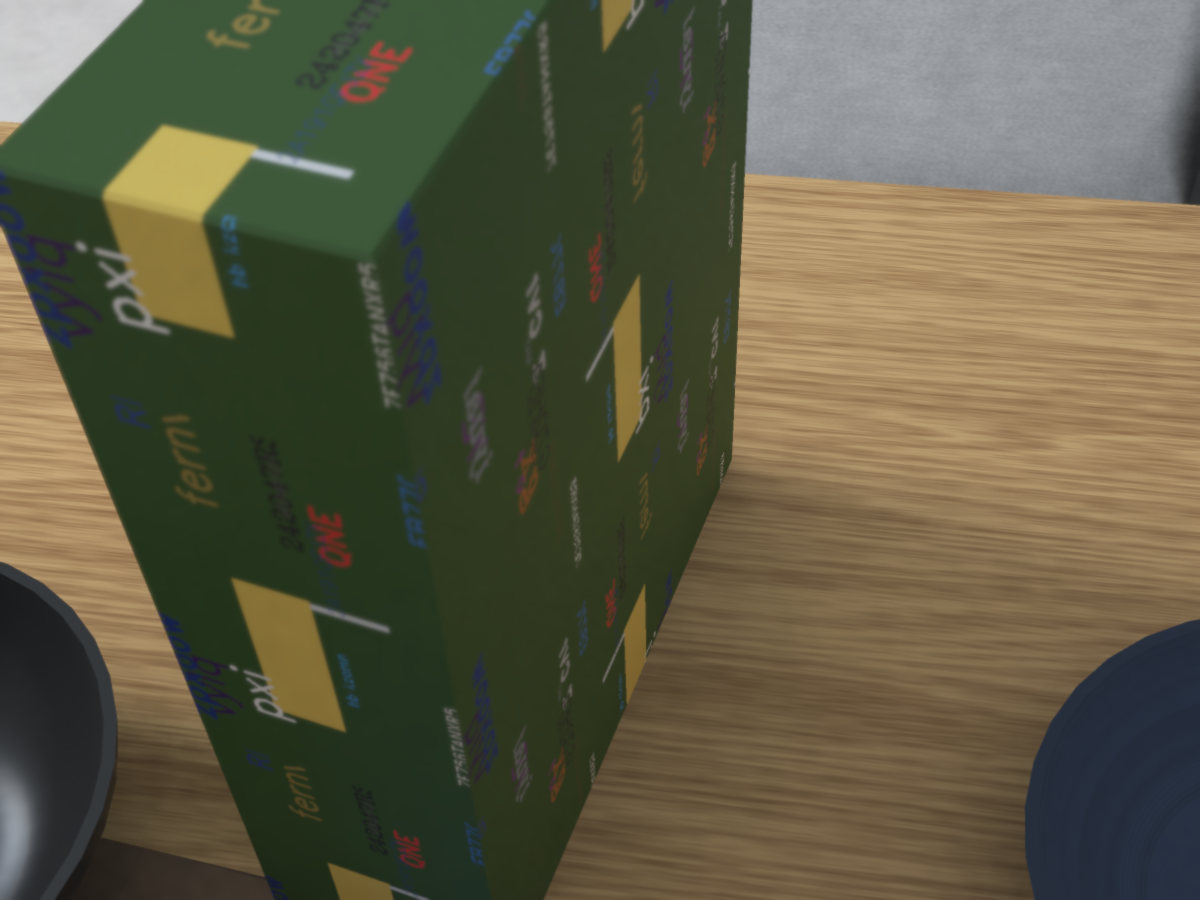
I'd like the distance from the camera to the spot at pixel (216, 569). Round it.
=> 27 cm
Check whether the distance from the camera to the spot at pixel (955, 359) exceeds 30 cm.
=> yep
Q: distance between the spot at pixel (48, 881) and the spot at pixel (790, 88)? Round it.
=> 148 cm
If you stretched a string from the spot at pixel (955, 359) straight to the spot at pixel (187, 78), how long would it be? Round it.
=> 32 cm
